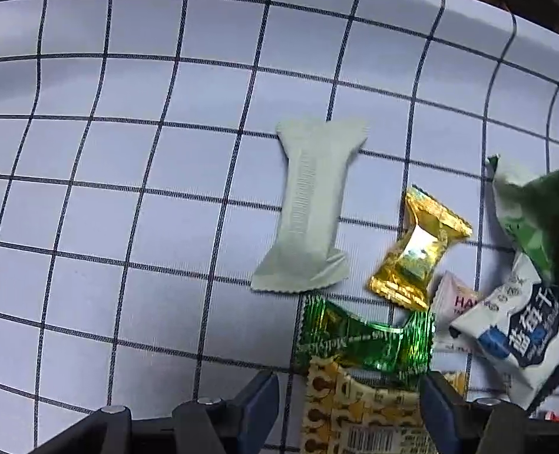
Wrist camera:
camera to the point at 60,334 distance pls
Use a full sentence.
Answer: The distance from the camera to the point at 60,334 comes out to 19.0 cm.
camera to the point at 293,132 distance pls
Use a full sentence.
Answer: The distance from the camera to the point at 293,132 comes out to 20.4 cm.
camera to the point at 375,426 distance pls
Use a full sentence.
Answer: The distance from the camera to the point at 375,426 comes out to 16.0 cm.
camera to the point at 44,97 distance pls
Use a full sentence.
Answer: The distance from the camera to the point at 44,97 comes out to 21.7 cm.
